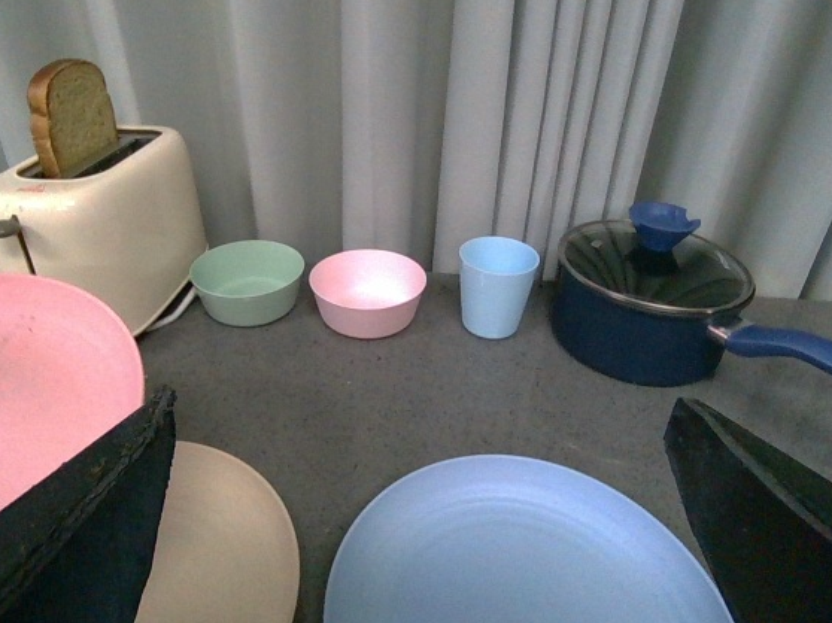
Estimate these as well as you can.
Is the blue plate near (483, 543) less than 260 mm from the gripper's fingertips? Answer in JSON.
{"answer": false}

